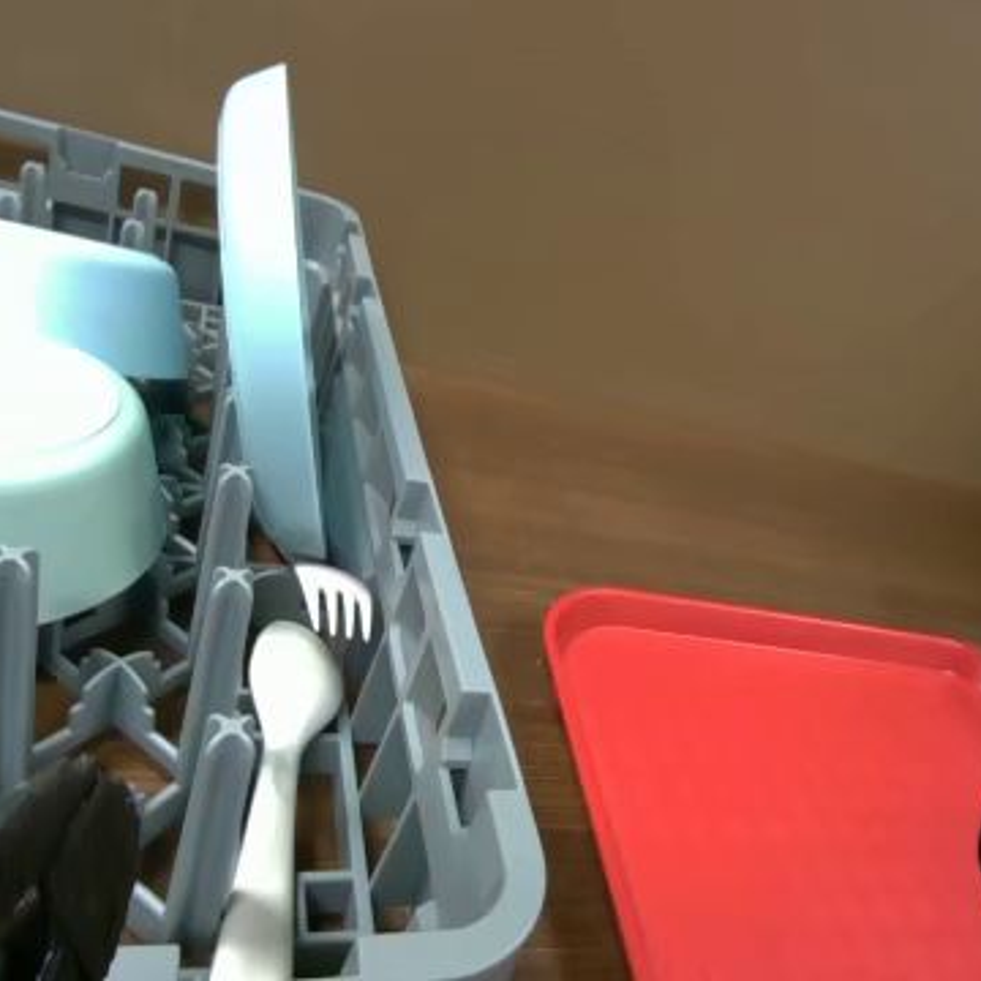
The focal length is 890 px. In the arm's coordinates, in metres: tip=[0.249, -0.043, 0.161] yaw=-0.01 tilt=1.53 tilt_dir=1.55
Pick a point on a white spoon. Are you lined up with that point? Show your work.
White spoon: pixel (295, 671)
Going straight down, the gripper lands: below the image
Gap right in the image: about -0.043 m
Gap up in the image: about 0.158 m
Image right, in the arm's axes = (cos(yaw), sin(yaw)) = (cos(-0.01), sin(-0.01)) = (1.000, -0.010)
Image up, in the arm's axes = (-sin(yaw), cos(yaw)) = (0.010, 1.000)
Move = gap right * image right + gap up * image up = -0.043 * (1.000, -0.010) + 0.158 * (0.010, 1.000) = (-0.041, 0.158) m
New position = tip + move = (0.249, -0.043) + (-0.041, 0.158) = (0.208, 0.115) m
Length of the move = sqrt((-0.041)^2 + 0.158^2) = 0.163 m
Lined up (within 0.02 m)? 0.163 >= 0.02, so no
